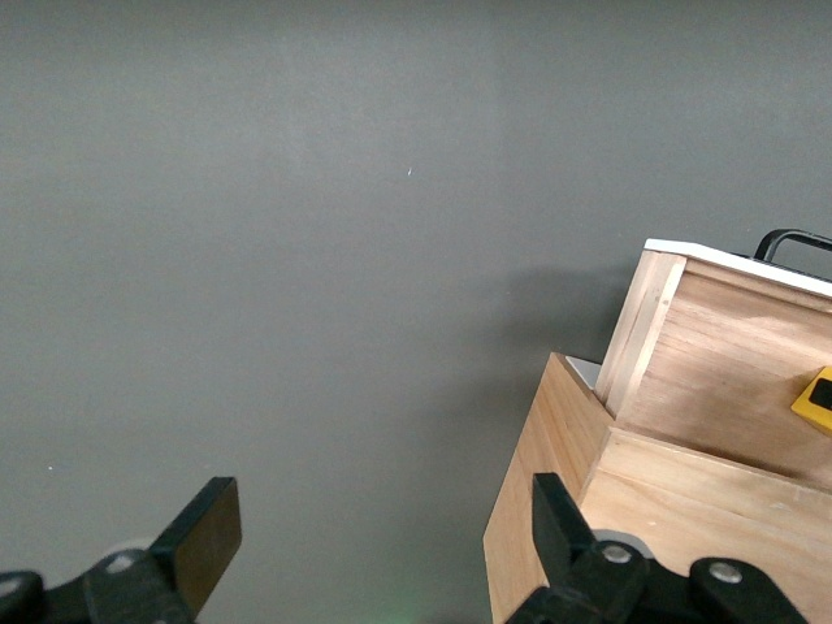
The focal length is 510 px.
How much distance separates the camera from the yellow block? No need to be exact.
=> Around 42 cm.
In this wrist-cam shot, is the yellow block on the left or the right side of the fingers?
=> right
